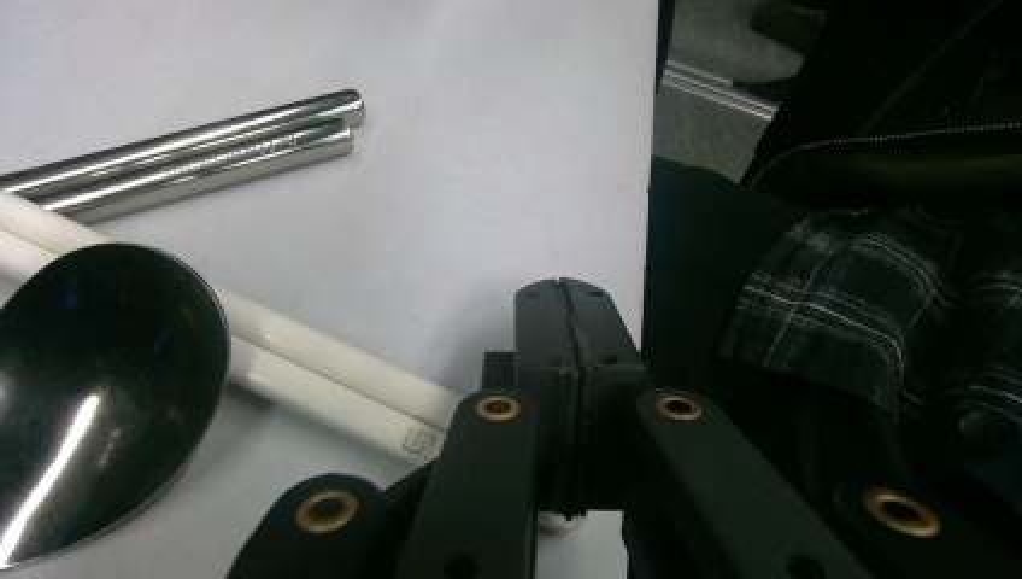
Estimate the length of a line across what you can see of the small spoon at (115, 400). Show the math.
Real size ≈ 4.5 cm
Endpoints: (115, 244), (115, 524)
Size in pixels = 524 − 244 = 280 px
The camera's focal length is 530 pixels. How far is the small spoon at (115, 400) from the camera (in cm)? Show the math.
Depth = focal length × real size ÷ size in pixels = 530 × 4.5 ÷ 280 = 8.5 cm
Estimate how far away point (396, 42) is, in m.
0.150
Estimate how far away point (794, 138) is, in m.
0.378
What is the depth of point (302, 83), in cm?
13.6
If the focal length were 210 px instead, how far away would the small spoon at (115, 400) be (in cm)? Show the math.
Depth = focal length × real size ÷ size in pixels = 210 × 4.5 ÷ 280 = 3.4 cm
